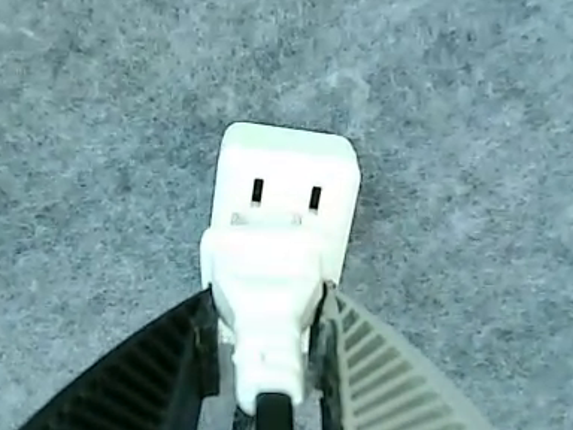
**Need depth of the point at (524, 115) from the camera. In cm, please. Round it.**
15 cm.

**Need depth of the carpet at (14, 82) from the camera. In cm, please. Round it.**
15 cm.

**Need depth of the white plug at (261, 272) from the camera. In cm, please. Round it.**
13 cm.

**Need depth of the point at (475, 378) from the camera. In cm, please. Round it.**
18 cm.

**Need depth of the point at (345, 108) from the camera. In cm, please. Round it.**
15 cm.

